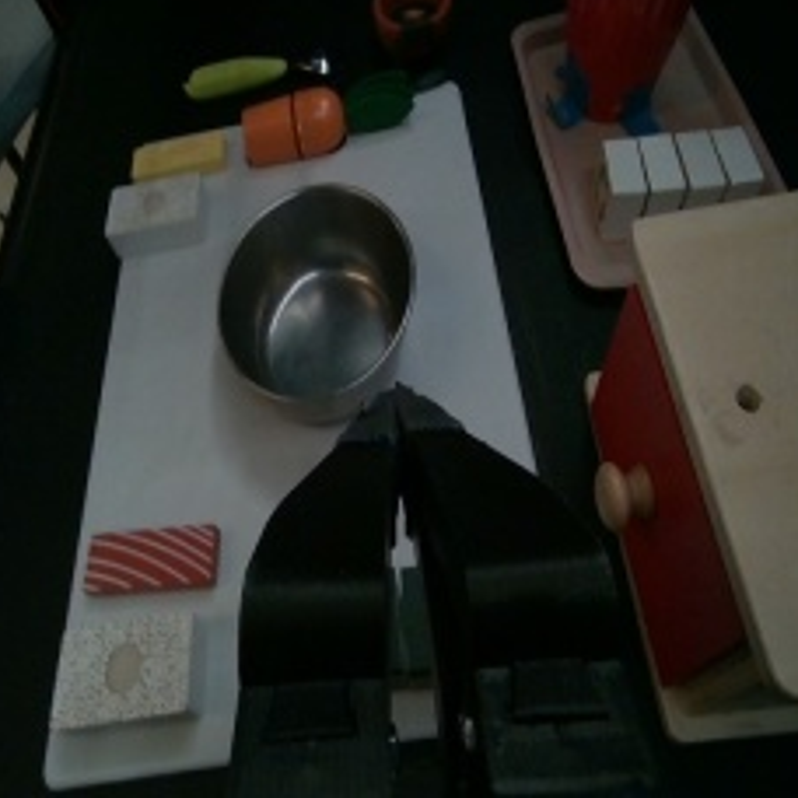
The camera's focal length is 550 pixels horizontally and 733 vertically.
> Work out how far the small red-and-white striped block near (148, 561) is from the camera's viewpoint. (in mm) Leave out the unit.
301
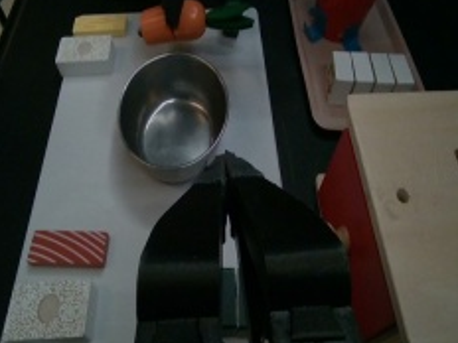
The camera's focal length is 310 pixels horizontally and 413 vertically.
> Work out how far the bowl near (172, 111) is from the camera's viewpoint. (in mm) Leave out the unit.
380
